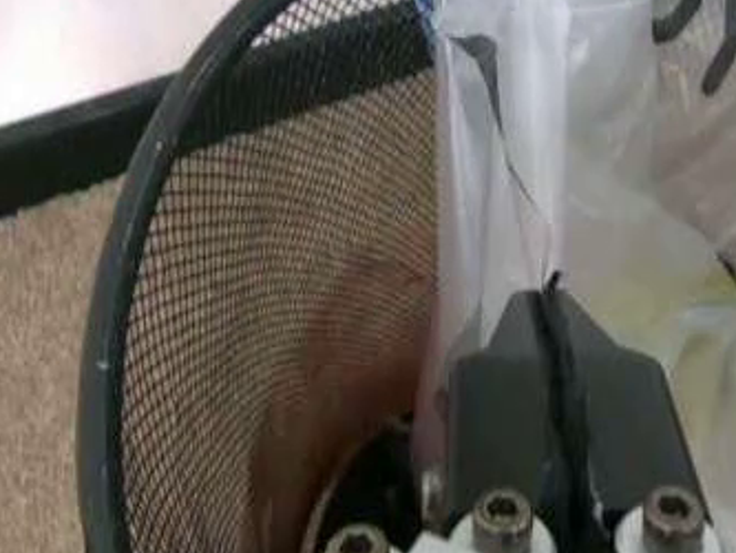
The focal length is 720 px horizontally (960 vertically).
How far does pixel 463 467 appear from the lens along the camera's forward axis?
9.7 centimetres

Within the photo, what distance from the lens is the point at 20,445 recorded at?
0.434 meters

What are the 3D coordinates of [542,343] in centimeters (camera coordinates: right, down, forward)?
(2.9, 0.8, 11.7)

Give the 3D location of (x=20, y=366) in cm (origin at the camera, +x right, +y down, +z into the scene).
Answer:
(-20.0, 4.0, 45.3)

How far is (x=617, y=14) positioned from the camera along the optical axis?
7.70 inches

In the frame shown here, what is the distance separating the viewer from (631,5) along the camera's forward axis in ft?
0.649

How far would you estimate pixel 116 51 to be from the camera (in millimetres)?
445

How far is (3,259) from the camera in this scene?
47.9cm

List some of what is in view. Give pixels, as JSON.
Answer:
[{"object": "black mesh trash bin", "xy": [233, 308]}]

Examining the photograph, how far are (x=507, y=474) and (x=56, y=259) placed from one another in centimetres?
43.9

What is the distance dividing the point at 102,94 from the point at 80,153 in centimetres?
3.7

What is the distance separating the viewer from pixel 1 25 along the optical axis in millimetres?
410

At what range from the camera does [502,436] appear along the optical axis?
101 millimetres
